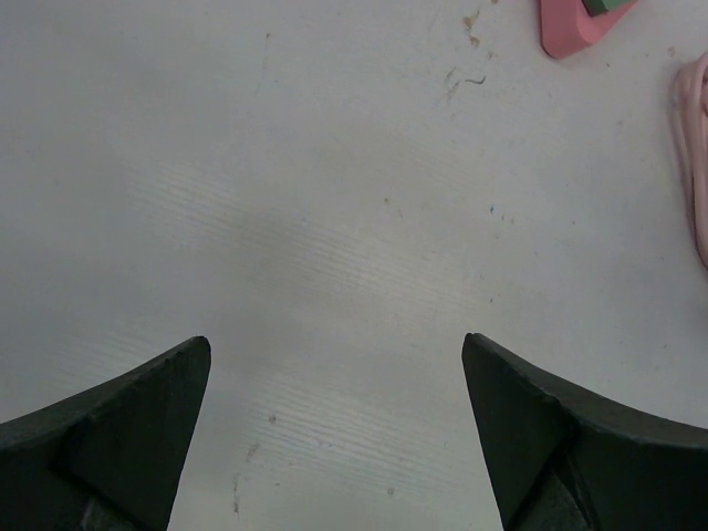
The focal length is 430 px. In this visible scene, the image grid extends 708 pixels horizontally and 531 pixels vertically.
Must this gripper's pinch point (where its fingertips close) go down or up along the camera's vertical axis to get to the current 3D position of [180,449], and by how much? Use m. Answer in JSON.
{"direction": "down", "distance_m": 0.027}

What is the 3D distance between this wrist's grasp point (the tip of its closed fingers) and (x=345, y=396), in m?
0.135

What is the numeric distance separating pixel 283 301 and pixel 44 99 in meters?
0.170

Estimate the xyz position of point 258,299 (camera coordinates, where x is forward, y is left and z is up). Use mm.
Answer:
(258, 62, -18)

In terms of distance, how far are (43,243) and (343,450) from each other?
0.209 metres

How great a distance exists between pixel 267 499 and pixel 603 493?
0.236m

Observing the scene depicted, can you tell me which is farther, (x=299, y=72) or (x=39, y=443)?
(x=299, y=72)

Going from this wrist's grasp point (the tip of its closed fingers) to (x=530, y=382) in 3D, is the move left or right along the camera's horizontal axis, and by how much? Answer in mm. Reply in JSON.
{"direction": "right", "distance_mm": 47}

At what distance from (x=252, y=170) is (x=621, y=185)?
27.7 cm

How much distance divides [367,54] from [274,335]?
0.189 meters

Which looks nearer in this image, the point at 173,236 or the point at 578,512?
the point at 578,512

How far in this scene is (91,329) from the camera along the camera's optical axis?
0.769ft

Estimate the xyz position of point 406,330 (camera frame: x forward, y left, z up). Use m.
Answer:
(0.283, -0.030, -0.040)

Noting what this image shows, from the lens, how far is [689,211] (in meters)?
0.350

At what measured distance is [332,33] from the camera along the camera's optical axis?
0.273 m

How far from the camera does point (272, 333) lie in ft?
0.854

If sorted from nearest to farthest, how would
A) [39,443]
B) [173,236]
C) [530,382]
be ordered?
[39,443], [530,382], [173,236]

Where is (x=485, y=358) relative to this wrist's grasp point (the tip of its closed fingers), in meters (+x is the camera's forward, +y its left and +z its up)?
(-0.023, -0.044, -0.002)

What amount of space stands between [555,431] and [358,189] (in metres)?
0.213

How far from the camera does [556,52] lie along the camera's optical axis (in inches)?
12.22

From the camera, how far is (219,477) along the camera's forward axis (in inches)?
9.87

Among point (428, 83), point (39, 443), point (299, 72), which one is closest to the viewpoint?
point (39, 443)

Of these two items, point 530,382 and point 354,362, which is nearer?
point 530,382

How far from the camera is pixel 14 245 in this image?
0.741ft

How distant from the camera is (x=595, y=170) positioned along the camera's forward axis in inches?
12.82

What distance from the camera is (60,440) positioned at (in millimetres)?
71

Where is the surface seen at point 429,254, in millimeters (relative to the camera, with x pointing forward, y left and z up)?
(288, -46, 9)
